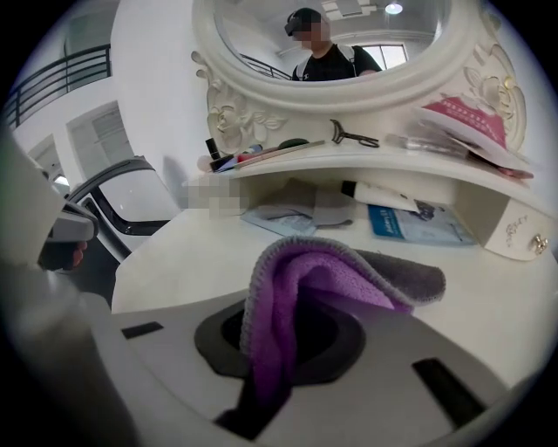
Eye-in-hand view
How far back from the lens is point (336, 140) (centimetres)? 17.3
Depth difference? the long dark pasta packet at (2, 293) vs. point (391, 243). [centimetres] No long dark pasta packet in this image
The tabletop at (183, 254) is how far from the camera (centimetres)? 20.2
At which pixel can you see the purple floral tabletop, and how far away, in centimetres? No purple floral tabletop in this image
